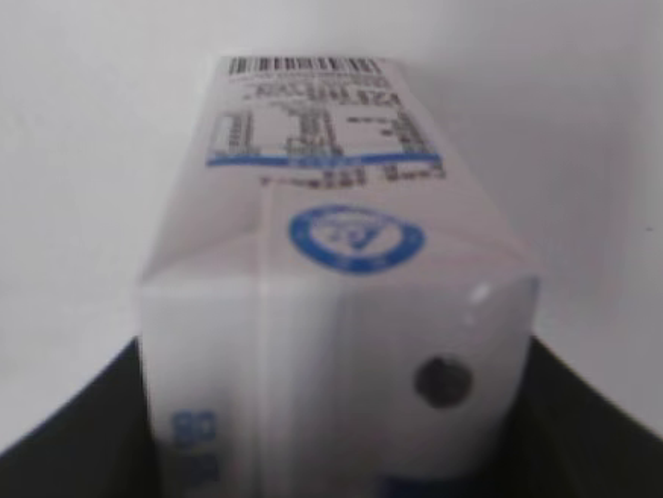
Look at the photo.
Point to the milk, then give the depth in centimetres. (337, 353), 7.1 centimetres
